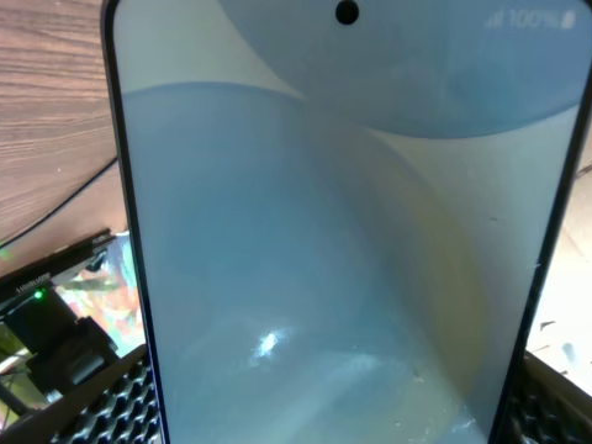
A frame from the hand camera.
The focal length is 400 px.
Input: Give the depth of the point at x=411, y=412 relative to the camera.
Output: Roughly 8 centimetres.
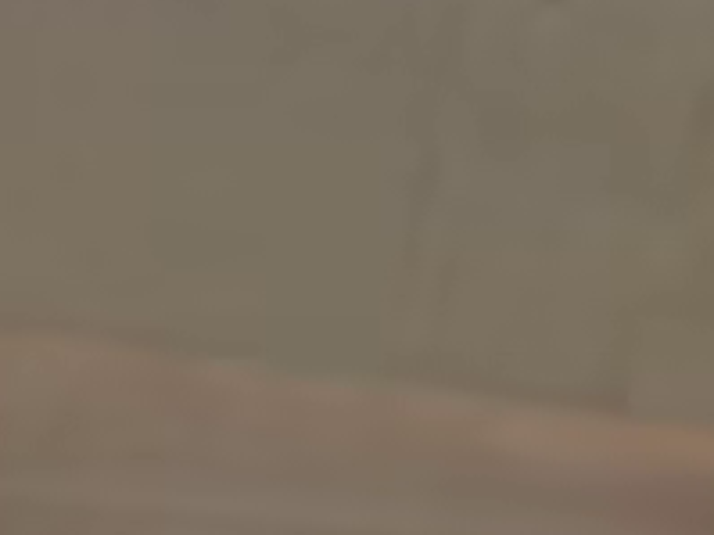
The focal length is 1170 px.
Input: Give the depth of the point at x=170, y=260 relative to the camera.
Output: Roughly 62 centimetres.
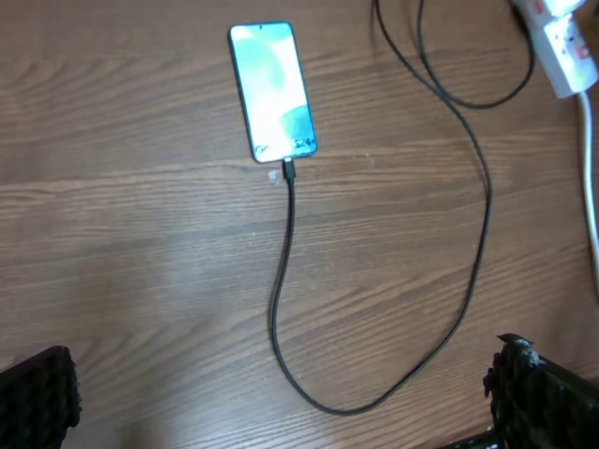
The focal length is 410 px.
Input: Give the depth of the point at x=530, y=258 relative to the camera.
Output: Roughly 56 centimetres.
